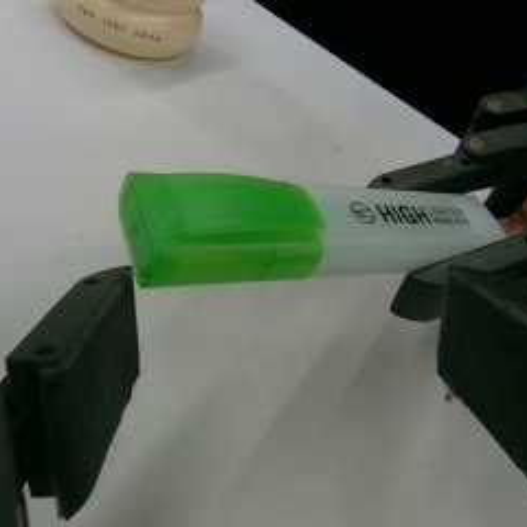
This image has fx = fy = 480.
Operator: Is the breadth of the highlighter at (220, 227) smaller than 50 millimetres?
Robot: yep
Operator: What distance separates the highlighter at (220, 227) from the camera? [mm] Leave out the unit.
Robot: 105
